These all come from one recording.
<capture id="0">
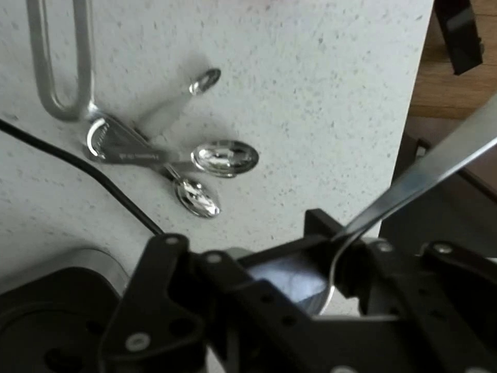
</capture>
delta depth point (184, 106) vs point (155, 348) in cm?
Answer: 21.5 centimetres.
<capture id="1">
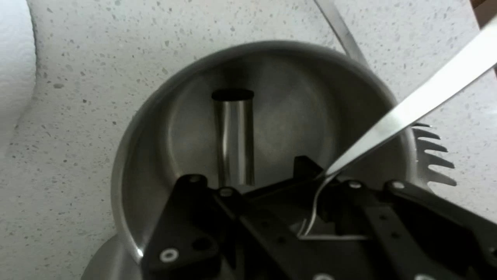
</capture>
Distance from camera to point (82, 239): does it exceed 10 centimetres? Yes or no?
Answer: Yes.
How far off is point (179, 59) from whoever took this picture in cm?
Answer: 22.6 centimetres.
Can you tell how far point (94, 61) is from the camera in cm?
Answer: 21.9 centimetres.
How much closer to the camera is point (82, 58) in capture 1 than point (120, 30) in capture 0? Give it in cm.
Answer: 5.7 centimetres.
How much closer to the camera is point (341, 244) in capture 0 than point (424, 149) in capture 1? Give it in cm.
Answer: 13.8 centimetres.
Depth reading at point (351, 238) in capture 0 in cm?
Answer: 14.3 centimetres.
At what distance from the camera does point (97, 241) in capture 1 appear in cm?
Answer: 27.6 centimetres.
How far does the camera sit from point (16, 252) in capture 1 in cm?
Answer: 26.9 centimetres.
